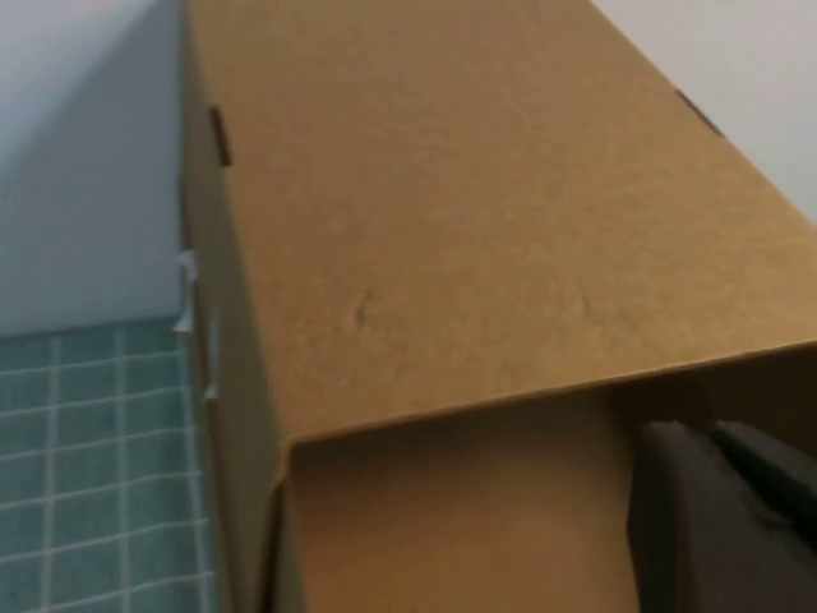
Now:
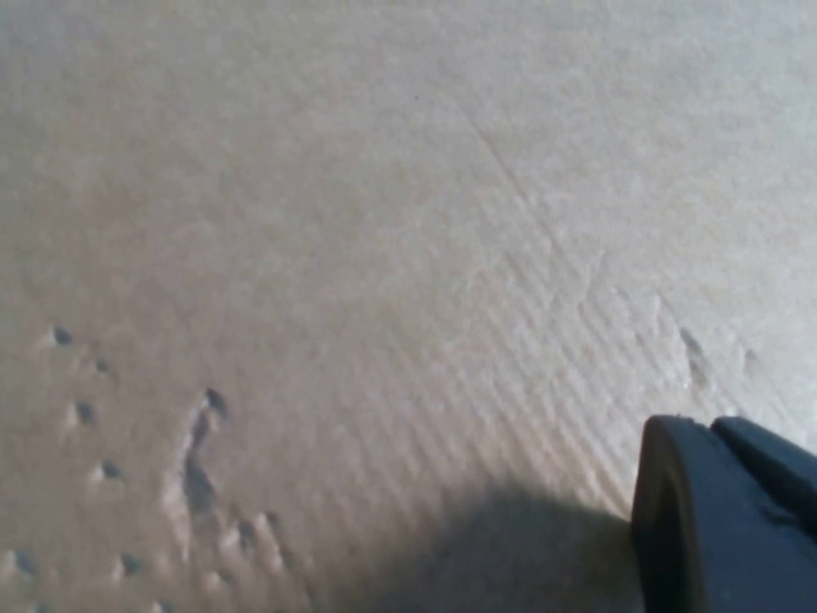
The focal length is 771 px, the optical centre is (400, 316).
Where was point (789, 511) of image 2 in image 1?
on the gripper
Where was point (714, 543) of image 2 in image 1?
on the gripper
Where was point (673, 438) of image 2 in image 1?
on the gripper
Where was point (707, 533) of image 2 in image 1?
on the gripper
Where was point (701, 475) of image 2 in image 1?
on the gripper
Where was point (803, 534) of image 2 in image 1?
on the gripper
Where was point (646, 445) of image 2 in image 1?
on the gripper
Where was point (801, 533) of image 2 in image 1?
on the gripper
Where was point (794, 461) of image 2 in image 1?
on the gripper
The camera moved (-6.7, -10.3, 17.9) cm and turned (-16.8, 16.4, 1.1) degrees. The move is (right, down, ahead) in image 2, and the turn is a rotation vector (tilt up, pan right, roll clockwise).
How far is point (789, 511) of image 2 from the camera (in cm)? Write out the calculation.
Match in image 1: it moves with the camera, so can't triangulate
Depth ≈ 8.3 cm
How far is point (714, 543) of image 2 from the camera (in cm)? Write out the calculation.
Match in image 1: it moves with the camera, so can't triangulate
Depth ≈ 7.3 cm
